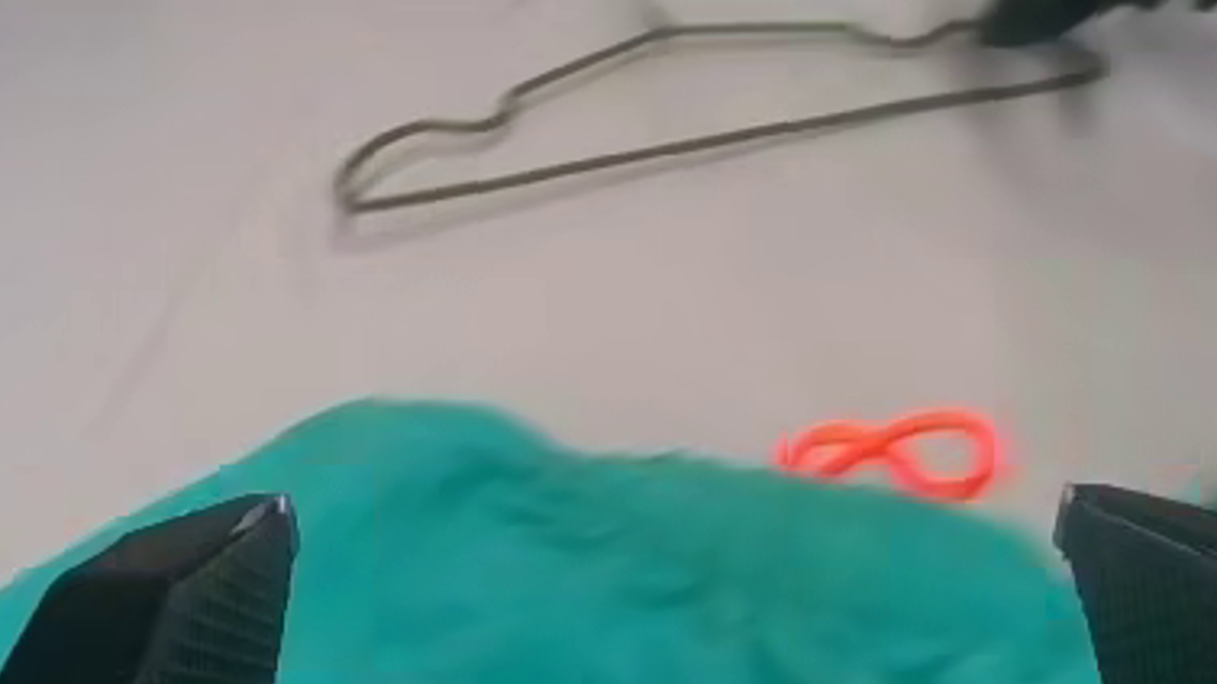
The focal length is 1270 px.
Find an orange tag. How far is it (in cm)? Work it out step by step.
Location: (889, 443)
Opposite edges: (776, 454), (1005, 454)
Span in pixels = 1005 − 776 = 229 px
Real span ≈ 6.0 cm
Distance = focal length × real span ÷ span in pixels = 1270 × 6.0 ÷ 229 = 33.3 cm
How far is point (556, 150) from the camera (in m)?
0.443
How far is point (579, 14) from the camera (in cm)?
51.4
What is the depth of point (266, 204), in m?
0.432
